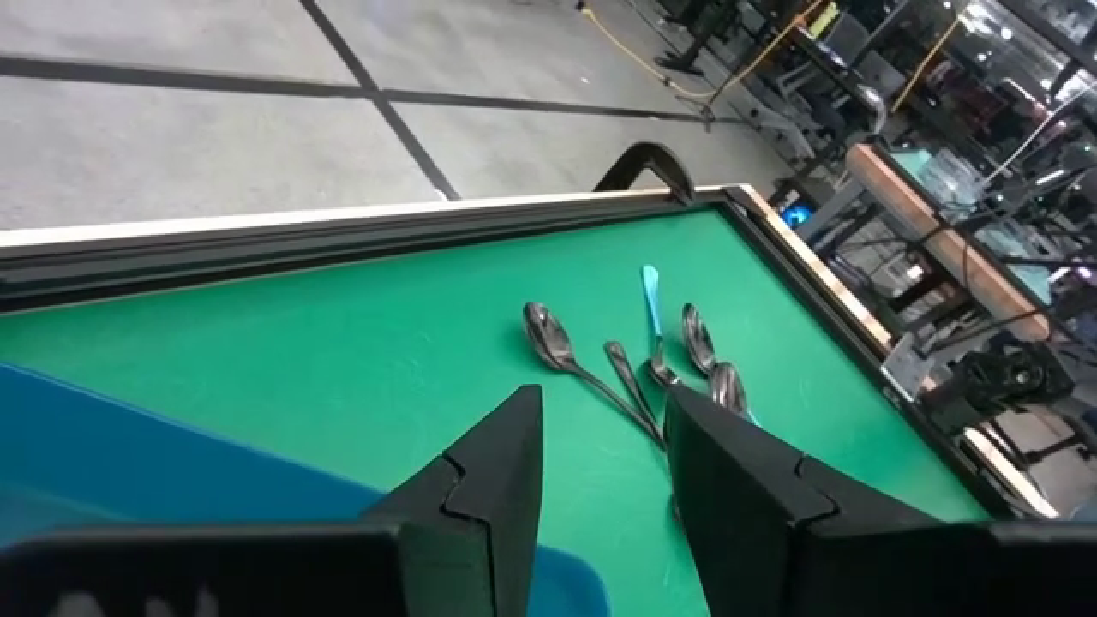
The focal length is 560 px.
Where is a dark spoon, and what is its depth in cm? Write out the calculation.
Pixel: (695, 333)
Edges: (686, 304), (709, 374)
Span in the image = sqrt((709 - 686)^2 + (374 - 304)^2) = 74 px
Real span ≈ 6.4 cm
Depth = focal length * real span / span in the image = 560 * 6.4 / 74 = 48.4 cm
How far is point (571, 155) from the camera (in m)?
2.410
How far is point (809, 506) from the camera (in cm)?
6.1
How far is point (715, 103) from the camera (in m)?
4.058
